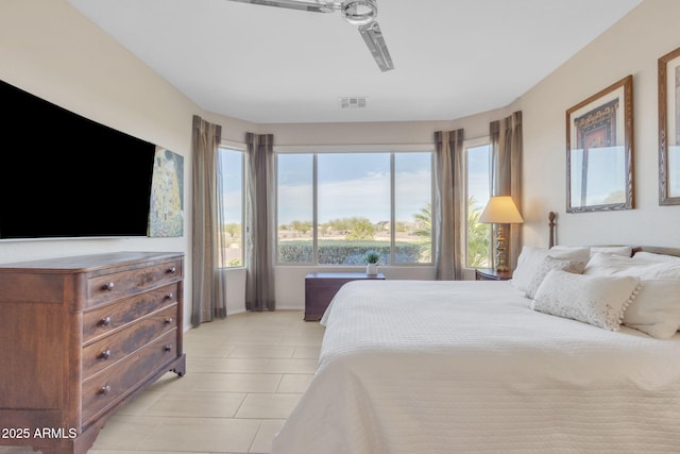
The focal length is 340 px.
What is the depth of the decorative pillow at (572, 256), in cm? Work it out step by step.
Endpoints: (549, 249), (589, 257)
Real size: about 29.9 cm
Apparent size = sqrt((589 - 549)^2 + (257 - 249)^2) = 41 px
Distance = focal length * real size / apparent size = 340 * 29.9 / 41 = 248.0 cm
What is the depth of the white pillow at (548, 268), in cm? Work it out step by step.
Endpoints: (525, 293), (585, 263)
Real size: about 44.8 cm
Apparent size = sqrt((585 - 525)^2 + (293 - 263)^2) = 67 px
Distance = focal length * real size / apparent size = 340 * 44.8 / 67 = 227.3 cm
